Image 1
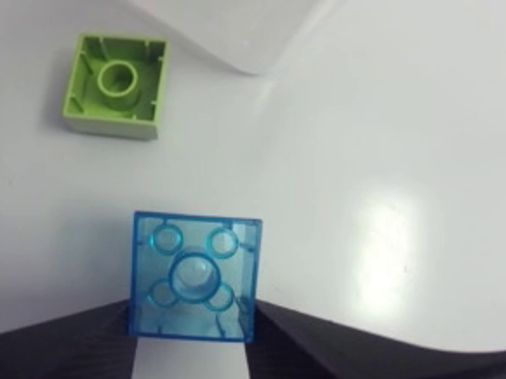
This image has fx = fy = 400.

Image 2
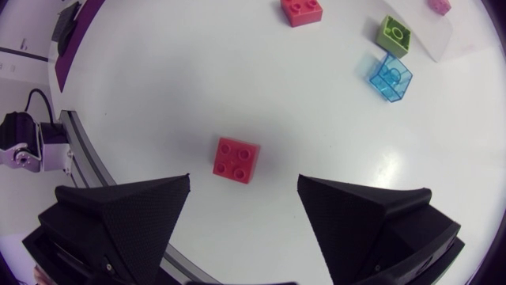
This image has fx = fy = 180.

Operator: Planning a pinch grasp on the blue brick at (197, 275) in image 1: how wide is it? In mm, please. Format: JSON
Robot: {"estimate_mm": 31}
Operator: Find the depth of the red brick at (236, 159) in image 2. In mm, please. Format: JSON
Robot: {"estimate_mm": 141}
